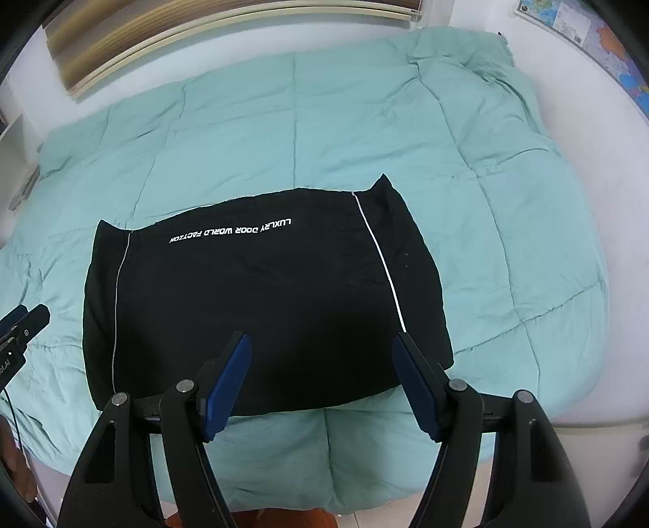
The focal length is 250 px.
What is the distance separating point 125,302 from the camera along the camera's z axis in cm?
33.5

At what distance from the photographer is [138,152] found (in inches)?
19.94

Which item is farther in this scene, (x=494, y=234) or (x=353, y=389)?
(x=494, y=234)

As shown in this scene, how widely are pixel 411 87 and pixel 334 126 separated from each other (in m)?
0.304

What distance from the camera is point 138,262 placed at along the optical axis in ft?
1.211

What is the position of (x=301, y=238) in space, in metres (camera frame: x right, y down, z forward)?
(-0.034, -0.049, 0.383)

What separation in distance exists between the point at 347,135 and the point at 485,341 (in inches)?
19.35

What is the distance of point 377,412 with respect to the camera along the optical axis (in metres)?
0.299

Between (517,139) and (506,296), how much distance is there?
0.430 metres

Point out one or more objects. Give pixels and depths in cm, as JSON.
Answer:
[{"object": "folded black garment", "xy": [259, 300], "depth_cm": 34.4}]

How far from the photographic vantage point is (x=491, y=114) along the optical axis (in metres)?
0.460

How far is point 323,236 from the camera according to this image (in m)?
0.387

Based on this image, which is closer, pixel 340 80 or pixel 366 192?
pixel 366 192

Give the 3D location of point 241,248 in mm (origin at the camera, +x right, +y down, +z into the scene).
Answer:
(-130, -34, 378)

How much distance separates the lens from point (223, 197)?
44.4 centimetres

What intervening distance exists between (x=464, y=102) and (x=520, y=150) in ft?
0.667

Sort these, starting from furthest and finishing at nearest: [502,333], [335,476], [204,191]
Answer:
[204,191] > [502,333] > [335,476]

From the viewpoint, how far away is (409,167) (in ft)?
1.547
